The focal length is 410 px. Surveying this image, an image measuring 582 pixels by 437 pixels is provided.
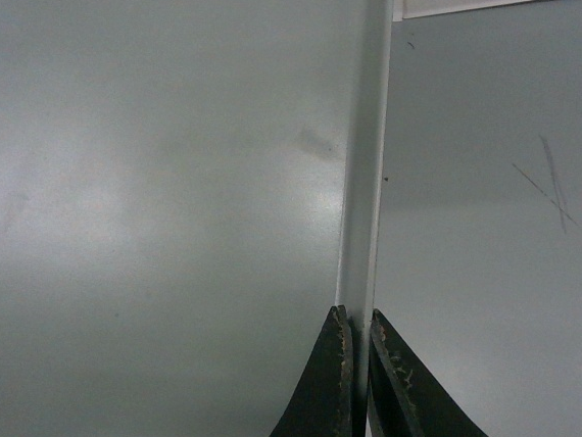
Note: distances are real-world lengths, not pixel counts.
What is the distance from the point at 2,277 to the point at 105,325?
0.046 metres

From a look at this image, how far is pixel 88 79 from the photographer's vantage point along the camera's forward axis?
14.3 cm

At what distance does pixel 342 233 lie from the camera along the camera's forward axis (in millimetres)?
111

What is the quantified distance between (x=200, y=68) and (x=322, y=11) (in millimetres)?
43

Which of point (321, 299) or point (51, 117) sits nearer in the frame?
point (321, 299)

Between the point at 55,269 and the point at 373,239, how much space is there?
0.316 feet

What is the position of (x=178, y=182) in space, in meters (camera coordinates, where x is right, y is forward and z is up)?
(-0.034, 0.125, 0.011)

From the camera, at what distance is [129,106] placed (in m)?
0.137

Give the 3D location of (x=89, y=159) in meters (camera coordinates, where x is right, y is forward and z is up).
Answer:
(-0.064, 0.133, 0.018)

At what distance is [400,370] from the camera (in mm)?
75

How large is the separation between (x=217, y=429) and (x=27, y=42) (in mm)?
151

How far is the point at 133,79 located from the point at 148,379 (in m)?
0.095

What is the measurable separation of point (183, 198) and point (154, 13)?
70 millimetres

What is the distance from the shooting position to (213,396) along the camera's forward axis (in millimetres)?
108

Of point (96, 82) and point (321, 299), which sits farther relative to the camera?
point (96, 82)

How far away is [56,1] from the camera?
161 millimetres

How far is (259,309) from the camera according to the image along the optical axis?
0.110 m

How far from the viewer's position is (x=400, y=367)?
0.076 meters

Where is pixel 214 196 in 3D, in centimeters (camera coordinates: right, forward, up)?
(-2.2, 12.2, 0.6)

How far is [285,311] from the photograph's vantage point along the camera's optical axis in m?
0.109
